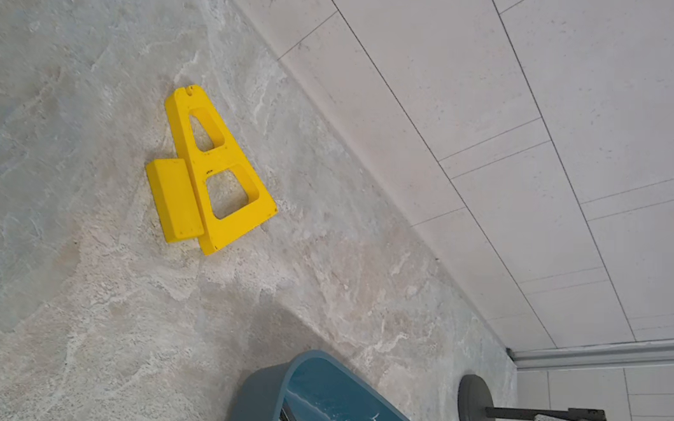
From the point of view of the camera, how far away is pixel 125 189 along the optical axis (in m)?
0.29

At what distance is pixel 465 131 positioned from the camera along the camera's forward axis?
1.916ft

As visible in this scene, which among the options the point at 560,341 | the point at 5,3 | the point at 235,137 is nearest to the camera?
the point at 5,3

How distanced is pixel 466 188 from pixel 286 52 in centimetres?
30.3

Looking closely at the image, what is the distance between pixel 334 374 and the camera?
1.169ft

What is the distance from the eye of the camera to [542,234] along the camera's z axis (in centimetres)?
69.9

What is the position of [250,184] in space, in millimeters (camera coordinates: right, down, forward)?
(-83, -21, 396)

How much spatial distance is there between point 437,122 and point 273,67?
21.3 cm

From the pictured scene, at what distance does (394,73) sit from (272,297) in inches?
11.27

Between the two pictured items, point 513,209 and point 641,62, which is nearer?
point 641,62

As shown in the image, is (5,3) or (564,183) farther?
(564,183)

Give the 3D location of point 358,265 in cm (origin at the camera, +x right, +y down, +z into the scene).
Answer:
(2.2, 6.6, 53.2)

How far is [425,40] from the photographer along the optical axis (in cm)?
50.7

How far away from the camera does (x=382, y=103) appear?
0.56 meters

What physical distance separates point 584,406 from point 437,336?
394 mm

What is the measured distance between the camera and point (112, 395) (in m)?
0.24

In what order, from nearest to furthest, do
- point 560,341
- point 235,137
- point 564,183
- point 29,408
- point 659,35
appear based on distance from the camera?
point 29,408 < point 235,137 < point 659,35 < point 564,183 < point 560,341

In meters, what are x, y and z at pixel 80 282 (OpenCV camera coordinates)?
(-0.166, 0.043, 0.248)

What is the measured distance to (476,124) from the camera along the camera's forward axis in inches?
22.65

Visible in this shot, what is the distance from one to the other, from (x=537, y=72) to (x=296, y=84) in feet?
0.83

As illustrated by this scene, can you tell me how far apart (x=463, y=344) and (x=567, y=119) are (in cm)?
35.8

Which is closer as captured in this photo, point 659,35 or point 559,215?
point 659,35

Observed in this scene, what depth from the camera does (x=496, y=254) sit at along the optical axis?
74.0 centimetres
